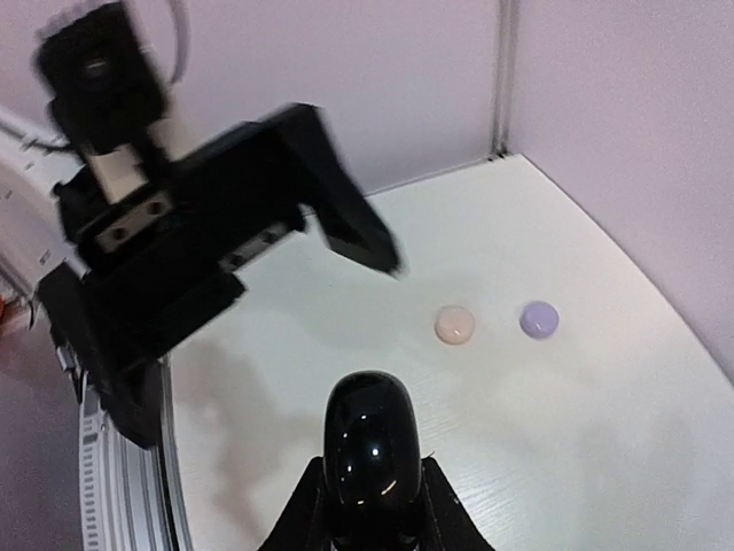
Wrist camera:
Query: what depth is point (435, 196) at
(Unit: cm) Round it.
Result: approximately 66 cm
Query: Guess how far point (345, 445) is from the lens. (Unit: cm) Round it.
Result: approximately 8 cm
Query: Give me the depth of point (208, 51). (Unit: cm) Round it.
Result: approximately 47 cm
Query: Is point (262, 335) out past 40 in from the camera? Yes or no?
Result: no
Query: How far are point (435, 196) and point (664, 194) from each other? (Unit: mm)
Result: approximately 376 mm
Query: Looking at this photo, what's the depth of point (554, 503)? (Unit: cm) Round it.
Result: approximately 33 cm
